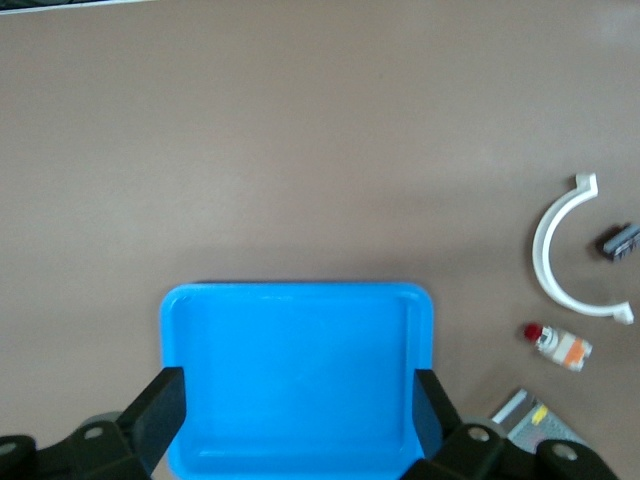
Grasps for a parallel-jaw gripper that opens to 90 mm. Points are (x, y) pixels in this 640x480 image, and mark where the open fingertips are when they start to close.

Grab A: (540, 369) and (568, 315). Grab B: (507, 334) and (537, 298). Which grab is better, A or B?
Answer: A

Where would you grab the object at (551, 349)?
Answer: [[540, 360], [563, 321]]

